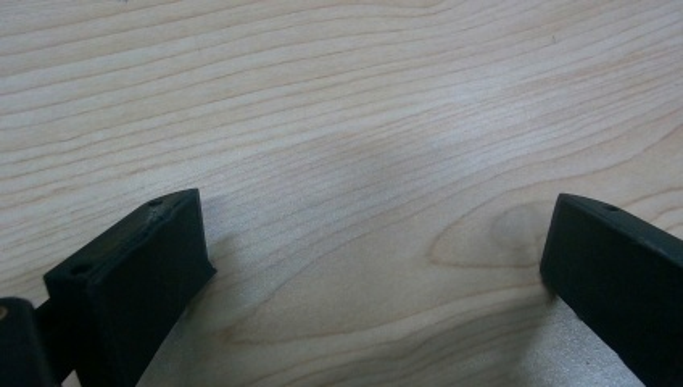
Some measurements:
> Tell me how far into the scene the spot at (36, 168) sits, measured from the camera.
[A] 19 mm
[B] 34 mm
[C] 61 mm
[D] 109 mm
D
> How far is the spot at (36, 168) away from the spot at (203, 34)?
[A] 136 mm
[B] 21 mm
[C] 39 mm
[D] 73 mm
D
> What is the true 3D distance from the spot at (126, 21) to the spot at (329, 113)?
[A] 92 mm
[B] 65 mm
A
> I want to know how far the spot at (203, 34) is from the camera.
[A] 134 mm
[B] 273 mm
A
